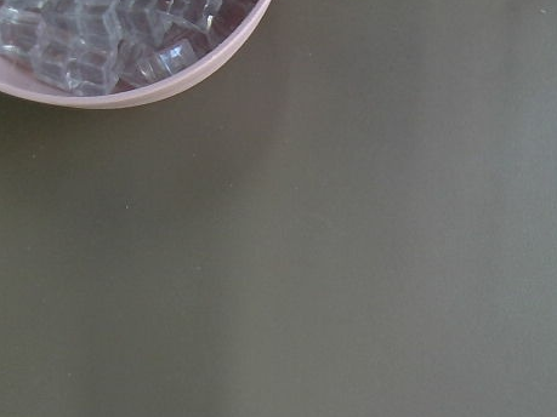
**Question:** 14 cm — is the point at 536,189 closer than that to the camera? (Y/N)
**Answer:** N

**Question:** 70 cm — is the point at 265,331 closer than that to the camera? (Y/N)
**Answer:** Y

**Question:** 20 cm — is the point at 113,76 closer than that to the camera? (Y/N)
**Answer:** N

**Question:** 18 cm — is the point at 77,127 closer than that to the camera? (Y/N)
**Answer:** N

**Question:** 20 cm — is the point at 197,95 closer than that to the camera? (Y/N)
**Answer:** N

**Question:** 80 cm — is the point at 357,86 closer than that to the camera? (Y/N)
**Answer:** Y

